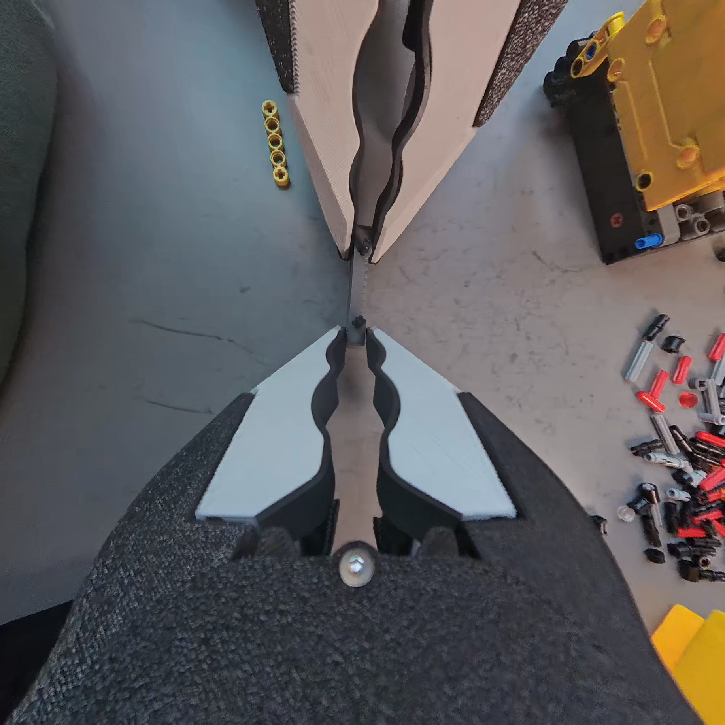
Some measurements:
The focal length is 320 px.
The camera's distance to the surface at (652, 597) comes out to 17.9 cm.
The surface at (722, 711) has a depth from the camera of 13.1 cm.
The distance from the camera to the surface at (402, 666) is 4.2 cm.
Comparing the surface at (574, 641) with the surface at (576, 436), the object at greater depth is the surface at (576, 436).
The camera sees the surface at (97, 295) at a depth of 15.2 cm.
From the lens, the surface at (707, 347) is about 18.1 cm away.
